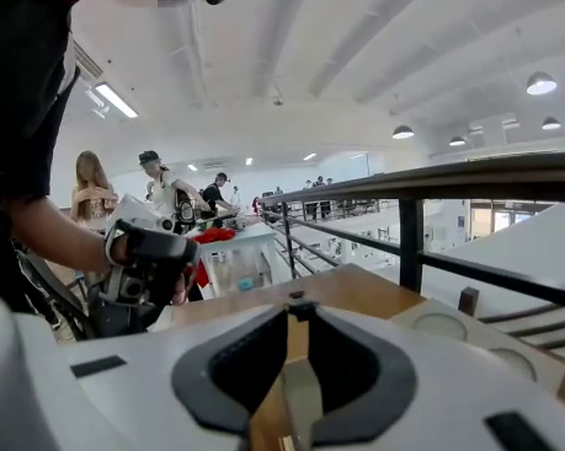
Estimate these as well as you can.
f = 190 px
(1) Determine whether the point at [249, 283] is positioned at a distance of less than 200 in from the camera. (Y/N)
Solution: Y
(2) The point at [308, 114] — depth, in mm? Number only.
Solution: 4098
